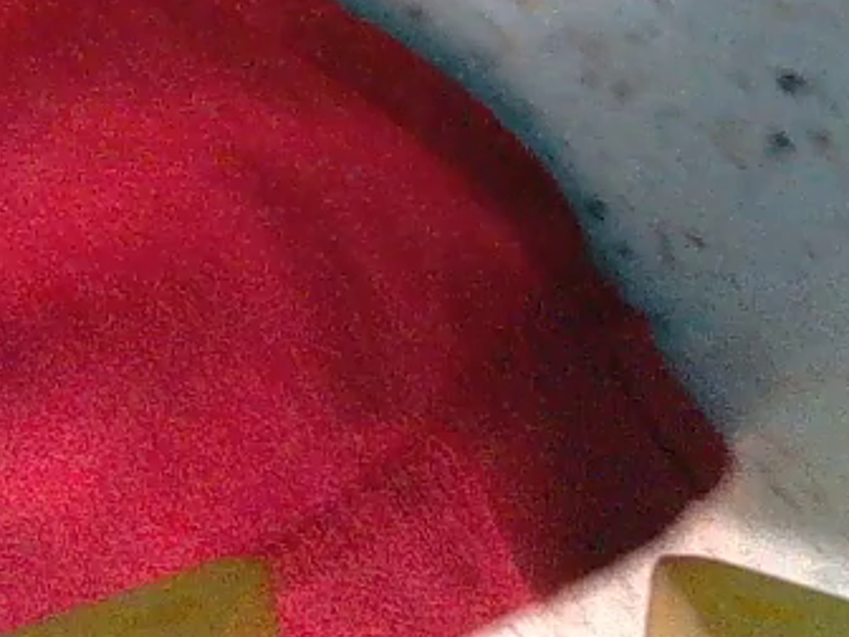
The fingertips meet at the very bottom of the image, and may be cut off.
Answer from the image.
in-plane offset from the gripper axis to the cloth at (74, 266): 46 millimetres to the left / 17 millimetres up
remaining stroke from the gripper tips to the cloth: 36 millimetres
